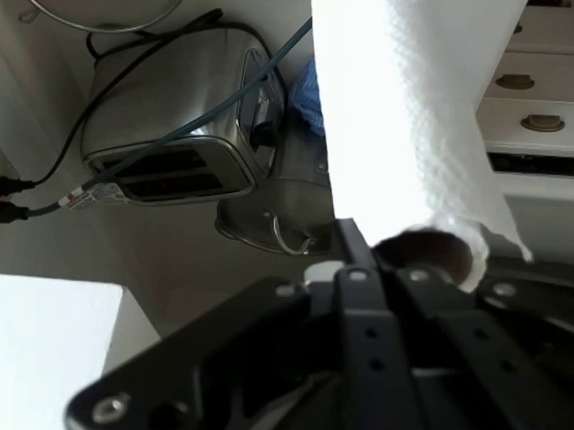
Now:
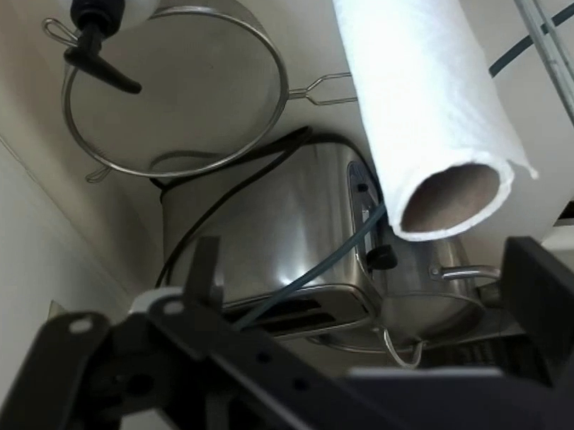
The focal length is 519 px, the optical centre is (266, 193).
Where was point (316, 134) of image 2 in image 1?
[229, 21]
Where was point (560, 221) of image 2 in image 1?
hidden
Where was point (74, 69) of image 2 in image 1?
out of view
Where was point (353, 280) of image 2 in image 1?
[232, 139]
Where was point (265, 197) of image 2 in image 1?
[174, 65]
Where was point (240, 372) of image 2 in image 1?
on the gripper
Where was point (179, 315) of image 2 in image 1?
on the gripper
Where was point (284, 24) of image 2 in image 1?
out of view
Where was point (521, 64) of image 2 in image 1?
out of view
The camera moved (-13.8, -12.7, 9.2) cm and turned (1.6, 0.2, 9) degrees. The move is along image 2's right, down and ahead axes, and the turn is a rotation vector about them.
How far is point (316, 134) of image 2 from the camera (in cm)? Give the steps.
In image 1: (229, 21)
Lens distortion: small
Without the rotation = (229, 21) rotated by (-1.6, -0.2, -9) degrees = (202, 45)
Shift in x = 202 - 316 = -114 px
Pixels from centre = 202 - 266 = -64 px
Depth = (focal length * move right - pixels from centre * move ahead) / shift = (519 * (-13.8) - (-64) * 9.2) / (-114) = (-7162.2 - (-588.8)) / (-114) = -6573.4 / (-114) = 57.7 cm
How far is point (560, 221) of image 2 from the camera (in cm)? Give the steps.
In image 1: hidden, so can't triangulate
Estimated depth ≈ 88.9 cm
